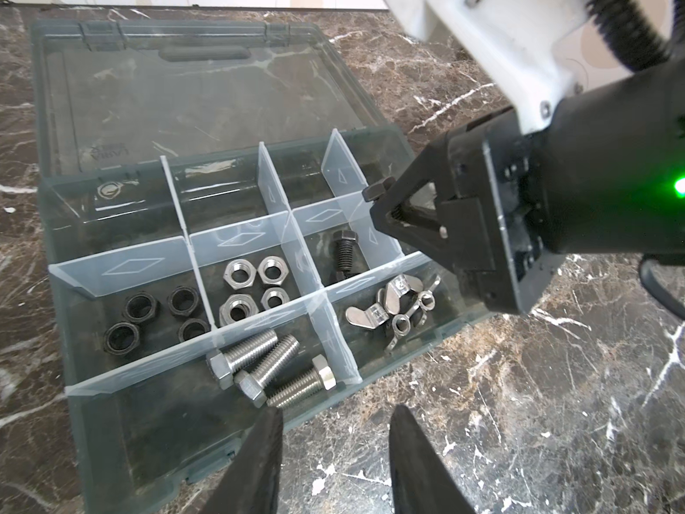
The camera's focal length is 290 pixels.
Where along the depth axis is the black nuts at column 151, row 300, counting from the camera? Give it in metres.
0.209 metres
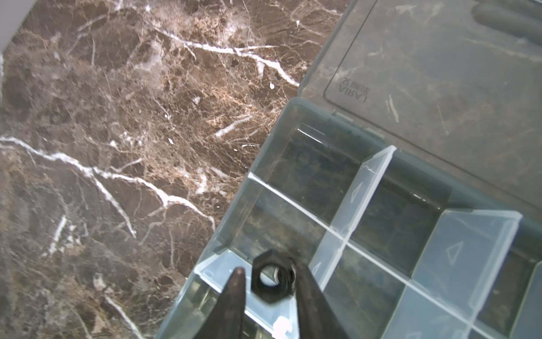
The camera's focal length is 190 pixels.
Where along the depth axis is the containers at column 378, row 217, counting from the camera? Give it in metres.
0.165 metres
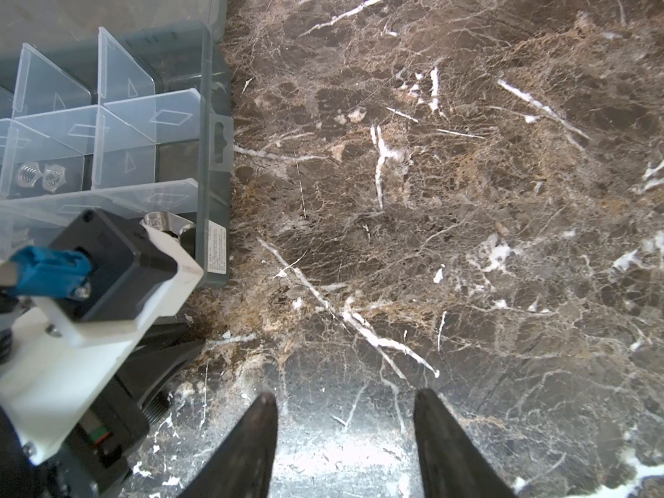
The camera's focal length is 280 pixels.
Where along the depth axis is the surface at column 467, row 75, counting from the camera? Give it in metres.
0.236 metres
